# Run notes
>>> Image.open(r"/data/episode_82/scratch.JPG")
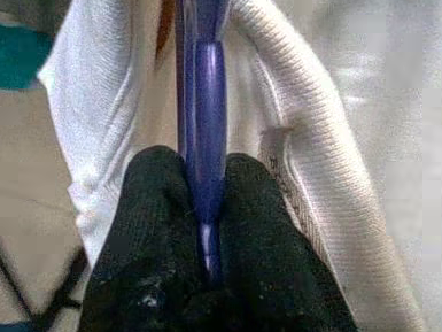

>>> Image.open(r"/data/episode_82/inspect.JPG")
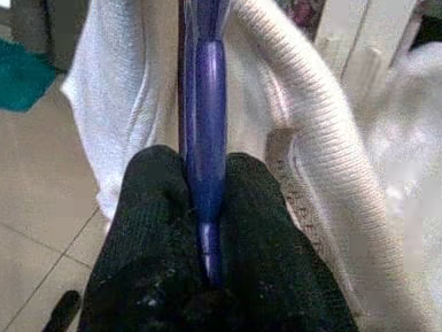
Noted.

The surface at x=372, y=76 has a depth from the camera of 29.3 in.
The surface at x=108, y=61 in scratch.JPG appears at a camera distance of 4.1 in.
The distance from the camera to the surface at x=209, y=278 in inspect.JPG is 2.9 in.
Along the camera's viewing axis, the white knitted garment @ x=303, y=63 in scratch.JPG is 3.4 in out.
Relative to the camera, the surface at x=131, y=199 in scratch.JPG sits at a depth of 2.9 in.
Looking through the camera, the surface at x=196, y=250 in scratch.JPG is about 2.7 in away.
